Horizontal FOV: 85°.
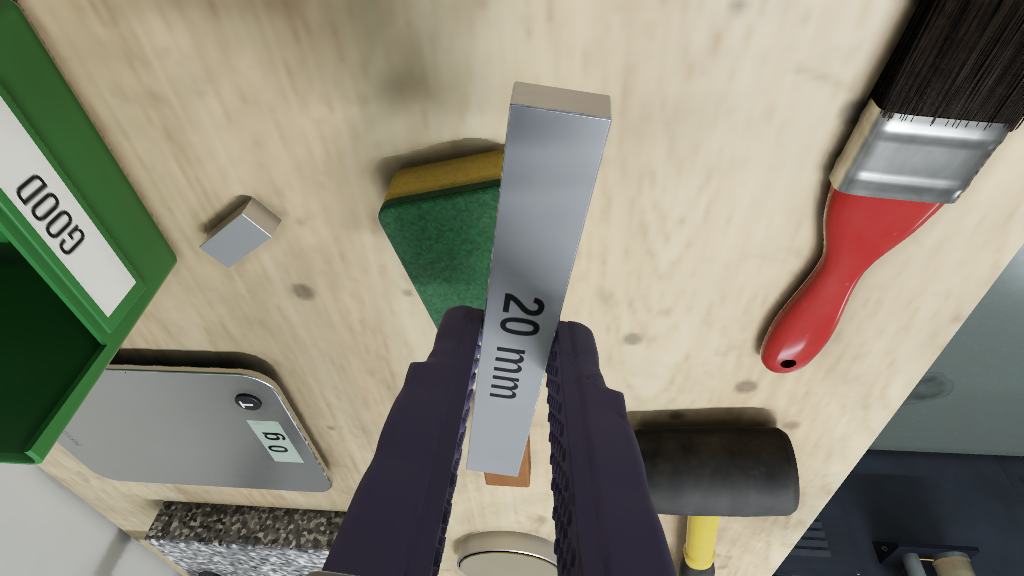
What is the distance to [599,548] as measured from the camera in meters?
0.084

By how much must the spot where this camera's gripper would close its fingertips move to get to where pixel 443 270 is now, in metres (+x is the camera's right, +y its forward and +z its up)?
(-0.034, 0.099, 0.024)

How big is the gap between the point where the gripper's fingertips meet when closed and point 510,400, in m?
0.023

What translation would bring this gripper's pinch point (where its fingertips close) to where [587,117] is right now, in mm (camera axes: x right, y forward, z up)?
(13, -59, 48)

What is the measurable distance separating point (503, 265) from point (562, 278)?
0.59 inches

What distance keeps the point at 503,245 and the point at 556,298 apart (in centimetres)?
2.2

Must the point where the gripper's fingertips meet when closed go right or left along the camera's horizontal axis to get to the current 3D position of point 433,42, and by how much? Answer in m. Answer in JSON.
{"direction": "left", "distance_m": 0.032}

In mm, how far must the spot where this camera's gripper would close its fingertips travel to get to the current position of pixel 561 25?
126

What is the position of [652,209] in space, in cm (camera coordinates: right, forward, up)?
(6.7, 27.1, 3.8)

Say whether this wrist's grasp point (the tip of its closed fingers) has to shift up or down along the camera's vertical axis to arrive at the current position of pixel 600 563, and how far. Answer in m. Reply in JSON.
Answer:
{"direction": "down", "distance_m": 0.025}

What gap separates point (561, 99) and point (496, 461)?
140 millimetres

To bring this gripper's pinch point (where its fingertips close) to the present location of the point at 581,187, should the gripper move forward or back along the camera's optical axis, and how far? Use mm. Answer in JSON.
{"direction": "back", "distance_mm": 47}

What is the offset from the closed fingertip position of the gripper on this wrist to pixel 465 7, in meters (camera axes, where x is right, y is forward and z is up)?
(-0.019, 0.046, 0.121)

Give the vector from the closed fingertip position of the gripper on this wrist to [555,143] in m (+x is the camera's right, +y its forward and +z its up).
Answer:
(0.008, -0.054, 0.044)

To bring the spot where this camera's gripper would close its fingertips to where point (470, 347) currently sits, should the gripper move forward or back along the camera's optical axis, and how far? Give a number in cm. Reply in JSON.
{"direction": "back", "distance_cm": 2.8}

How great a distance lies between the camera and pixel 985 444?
1936 millimetres

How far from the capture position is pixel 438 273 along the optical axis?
268 millimetres

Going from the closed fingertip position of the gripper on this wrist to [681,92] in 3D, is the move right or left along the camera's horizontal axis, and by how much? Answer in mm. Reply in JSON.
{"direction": "right", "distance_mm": 68}

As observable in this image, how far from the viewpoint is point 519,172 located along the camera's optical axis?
0.119 meters

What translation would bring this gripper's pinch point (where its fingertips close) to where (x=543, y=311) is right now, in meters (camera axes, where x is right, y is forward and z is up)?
(0.007, -0.019, 0.009)
